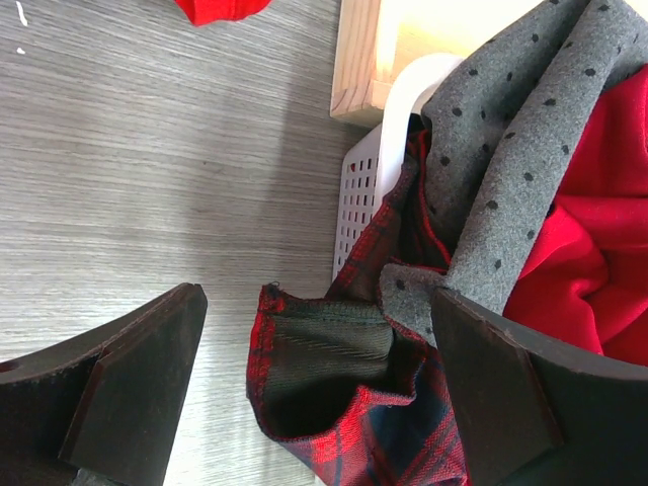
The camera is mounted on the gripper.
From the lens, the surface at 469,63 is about 18 centimetres away.
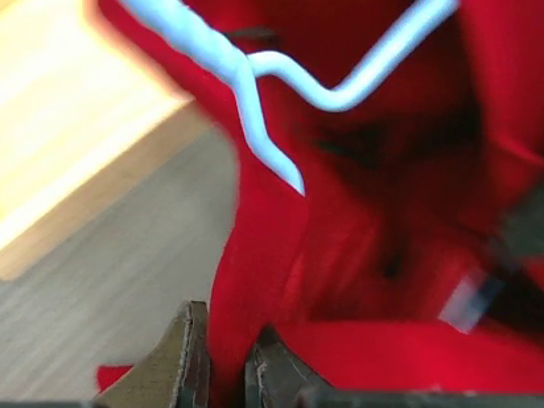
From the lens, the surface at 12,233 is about 36 centimetres away.
